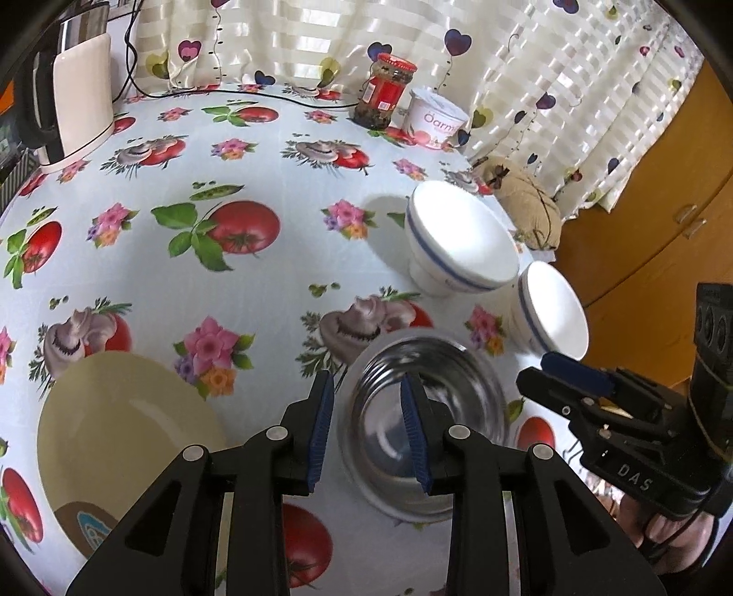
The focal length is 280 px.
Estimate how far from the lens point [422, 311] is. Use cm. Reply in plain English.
It's 24.8cm away.
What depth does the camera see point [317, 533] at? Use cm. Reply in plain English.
Looks like 13.6cm.
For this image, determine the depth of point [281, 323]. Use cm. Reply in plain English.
Close to 19.8cm.
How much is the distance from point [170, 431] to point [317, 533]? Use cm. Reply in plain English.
Estimated: 10.9cm.
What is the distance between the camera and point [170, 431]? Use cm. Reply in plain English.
Somewhere near 11.9cm.
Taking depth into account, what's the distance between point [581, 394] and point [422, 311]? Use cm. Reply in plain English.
Roughly 15.5cm in a straight line.
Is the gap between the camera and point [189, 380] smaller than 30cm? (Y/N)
Y
